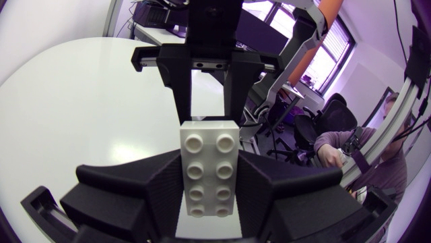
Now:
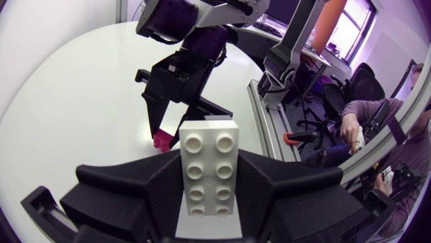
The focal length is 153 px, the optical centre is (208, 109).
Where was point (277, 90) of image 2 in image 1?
[250, 124]
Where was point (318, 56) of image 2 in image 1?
[292, 88]
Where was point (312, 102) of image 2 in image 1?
[283, 132]
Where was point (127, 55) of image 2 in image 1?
[111, 74]
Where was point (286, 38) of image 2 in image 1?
[266, 77]
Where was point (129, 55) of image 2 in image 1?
[113, 74]
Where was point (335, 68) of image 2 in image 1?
[307, 99]
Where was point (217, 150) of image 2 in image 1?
moved
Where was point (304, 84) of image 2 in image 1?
[275, 115]
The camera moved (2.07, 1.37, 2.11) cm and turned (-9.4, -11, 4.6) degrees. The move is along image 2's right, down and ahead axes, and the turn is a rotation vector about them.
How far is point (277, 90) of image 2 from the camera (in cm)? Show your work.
In image 1: (250, 124)
Lens distortion: too large to triangulate
Depth by eye ≈ 35.1 cm
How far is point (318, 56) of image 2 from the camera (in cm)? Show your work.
In image 1: (292, 88)
Lens distortion: too large to triangulate
Depth by eye ≈ 134.9 cm
